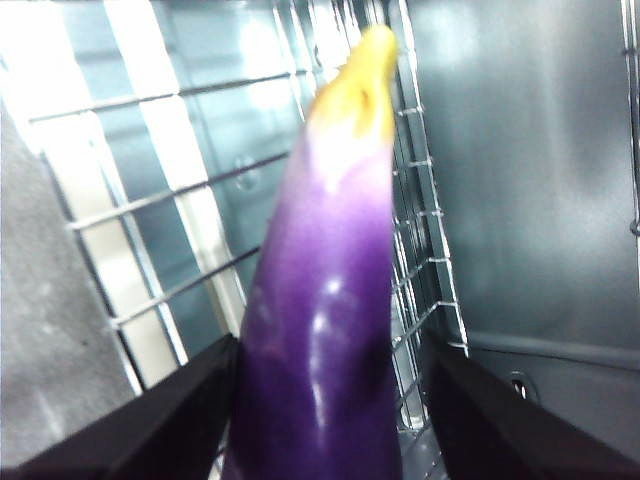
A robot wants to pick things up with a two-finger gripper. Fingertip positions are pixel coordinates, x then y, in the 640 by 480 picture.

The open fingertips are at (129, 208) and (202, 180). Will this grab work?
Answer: No

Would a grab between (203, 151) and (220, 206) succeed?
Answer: Yes

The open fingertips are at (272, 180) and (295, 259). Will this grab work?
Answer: No

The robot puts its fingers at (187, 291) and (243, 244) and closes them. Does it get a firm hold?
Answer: No

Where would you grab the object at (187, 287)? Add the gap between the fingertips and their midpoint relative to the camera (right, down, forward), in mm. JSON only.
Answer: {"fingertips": [[209, 239], [227, 290]], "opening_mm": 25, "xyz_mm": [-49, 12, 202]}

